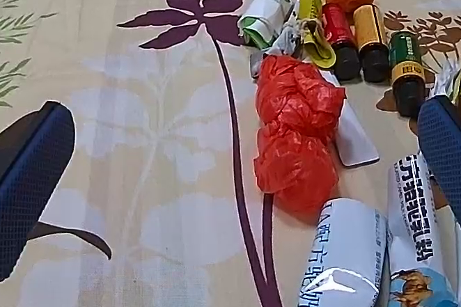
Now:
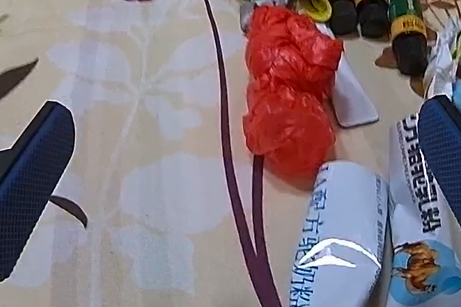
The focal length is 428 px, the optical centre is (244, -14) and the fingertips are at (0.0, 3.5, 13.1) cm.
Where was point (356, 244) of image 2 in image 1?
[356, 272]
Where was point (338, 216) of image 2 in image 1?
[340, 248]
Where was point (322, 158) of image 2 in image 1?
[327, 196]
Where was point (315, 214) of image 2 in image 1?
[319, 246]
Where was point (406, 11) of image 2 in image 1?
[405, 57]
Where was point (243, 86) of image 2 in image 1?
[254, 131]
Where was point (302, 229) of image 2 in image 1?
[308, 259]
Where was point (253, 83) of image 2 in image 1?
[263, 128]
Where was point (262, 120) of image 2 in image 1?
[272, 163]
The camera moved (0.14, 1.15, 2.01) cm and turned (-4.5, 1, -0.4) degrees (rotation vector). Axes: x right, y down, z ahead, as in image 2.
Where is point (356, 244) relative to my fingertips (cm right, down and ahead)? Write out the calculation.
Match in image 1: (356, 272)
Lens distortion: too large to triangulate
Estimated depth ~ 13.9 cm
Right of the camera ~ 4.3 cm
Down from the camera ~ 9.9 cm
From the fingertips = (right, down, depth) - fingertips = (4.3, 9.9, 13.9) - (0.0, 3.5, 13.1) = (4.3, 6.4, 0.8) cm
If I closed now, would that point be between the fingertips? no
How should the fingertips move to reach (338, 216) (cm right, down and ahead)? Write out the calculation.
Match in image 1: (340, 248)
Lens distortion: too large to triangulate
Estimated depth ~ 15.3 cm
Right of the camera ~ 3.8 cm
Down from the camera ~ 9.4 cm
From the fingertips = (right, down, depth) - fingertips = (3.8, 9.4, 15.3) - (0.0, 3.5, 13.1) = (3.8, 5.9, 2.2) cm
If I closed now, would that point be between the fingertips? no
